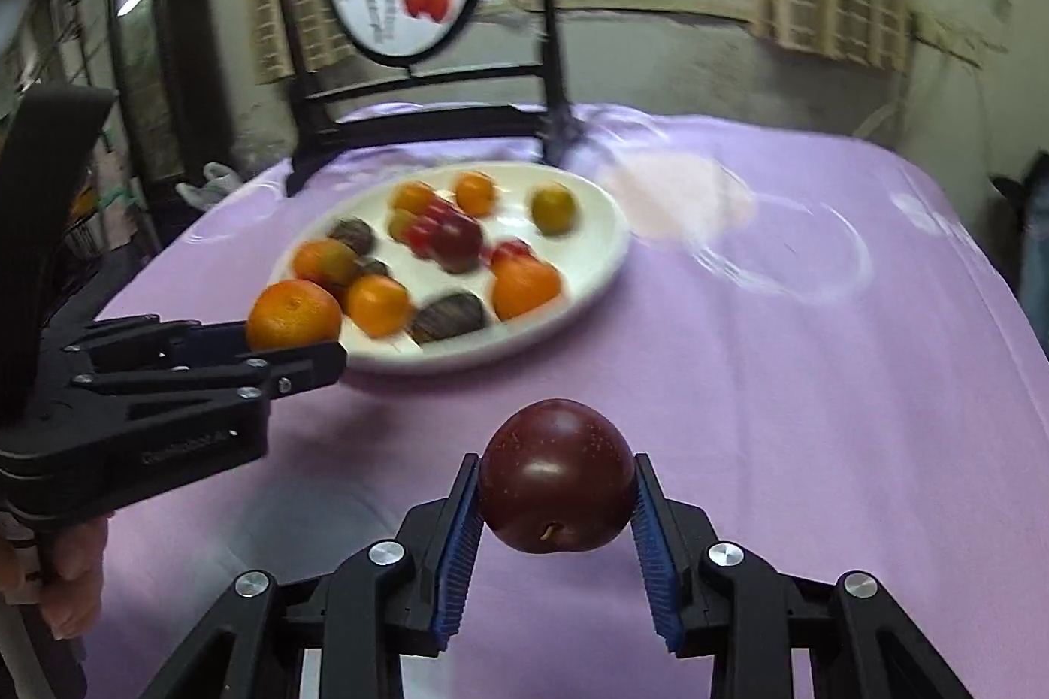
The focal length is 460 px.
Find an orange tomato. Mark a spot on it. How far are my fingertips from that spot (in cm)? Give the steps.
Where the fingertips would meet: pixel (562, 477), depth ≈ 12.9 cm
Orange tomato: pixel (524, 283), depth ≈ 25.0 cm
Ahead = object depth - fingertip depth = 25.0 - 12.9 = 12.1 cm
Right of the fingertips ≈ -2.0 cm
Down from the fingertips ≈ -7.3 cm
Straight-line distance = √(ahead² + right² + down²) = √(12.1² + (-2.0)² + (-7.3)²) = 14.3 cm
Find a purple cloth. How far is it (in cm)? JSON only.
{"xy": [870, 413], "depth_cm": 20.6}
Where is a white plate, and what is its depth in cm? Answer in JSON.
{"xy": [599, 225], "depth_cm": 32.7}
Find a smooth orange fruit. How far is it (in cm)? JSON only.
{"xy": [294, 310], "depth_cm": 16.3}
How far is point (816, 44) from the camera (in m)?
0.604
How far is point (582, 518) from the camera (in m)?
0.100
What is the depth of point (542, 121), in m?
0.421
